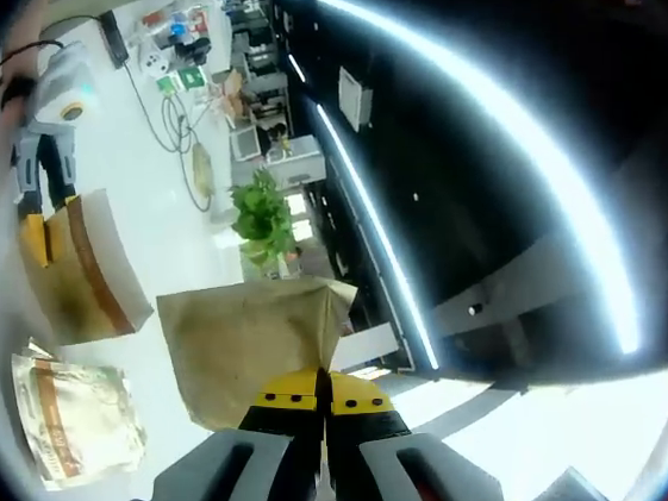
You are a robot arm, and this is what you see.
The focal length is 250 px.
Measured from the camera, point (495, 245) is 2.12 metres away.
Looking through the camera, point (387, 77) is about 2.75 metres away.
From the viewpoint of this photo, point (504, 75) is 1.18 metres away.
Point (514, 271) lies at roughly 1.87 metres from the camera.
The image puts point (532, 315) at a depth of 1.84 metres.
